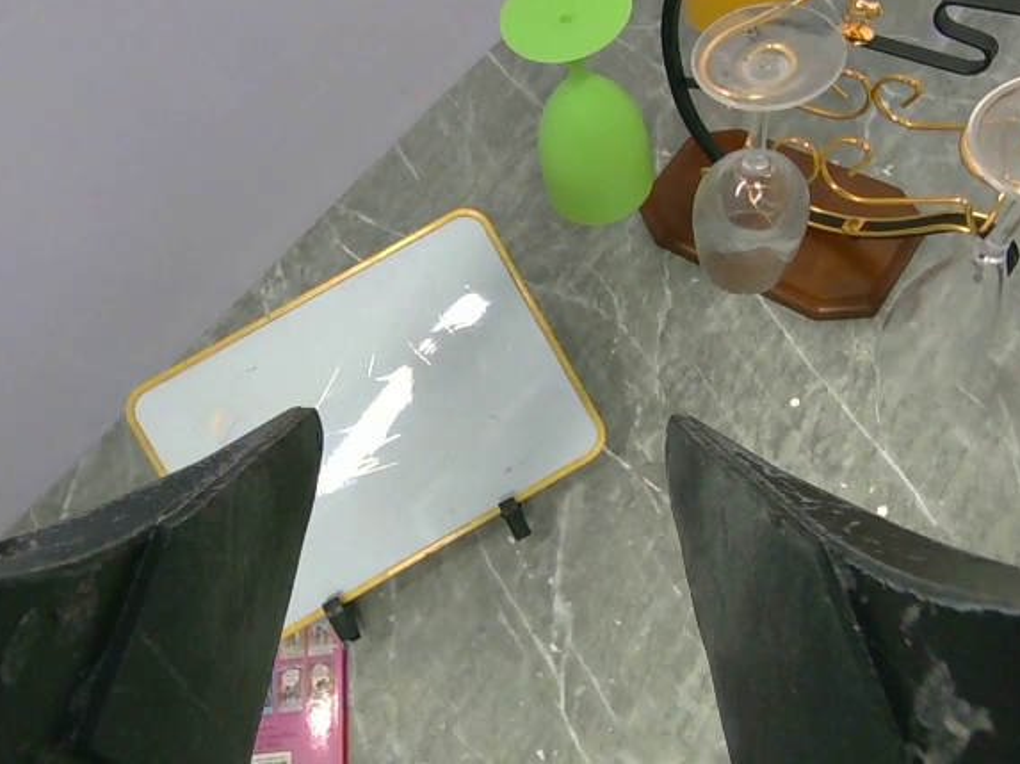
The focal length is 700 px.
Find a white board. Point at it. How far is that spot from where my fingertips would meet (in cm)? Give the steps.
Where the fingertips would meet: pixel (504, 429), depth: about 14.9 cm
White board: pixel (426, 358), depth: about 51.4 cm
Forward = object depth - fingertip depth = 51.4 - 14.9 = 36.5 cm
Right of the fingertips: about -5.4 cm
Down from the fingertips: about -0.6 cm
Distance = sqrt(forward^2 + right^2 + down^2) = sqrt(36.5^2 + (-5.4)^2 + (-0.6)^2) = 36.9 cm
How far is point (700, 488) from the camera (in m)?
0.121
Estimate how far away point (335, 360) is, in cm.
50.9
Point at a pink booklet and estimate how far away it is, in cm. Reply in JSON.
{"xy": [305, 711], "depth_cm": 50.9}
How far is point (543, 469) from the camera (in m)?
0.520
